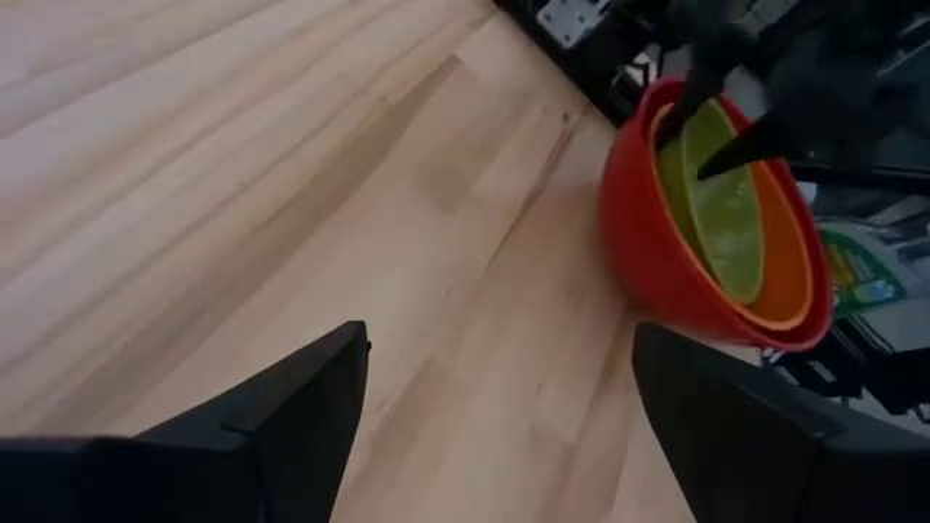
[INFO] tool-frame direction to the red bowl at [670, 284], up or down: Down.
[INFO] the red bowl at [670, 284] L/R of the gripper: Right.
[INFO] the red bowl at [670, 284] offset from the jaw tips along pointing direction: 23.9 centimetres.
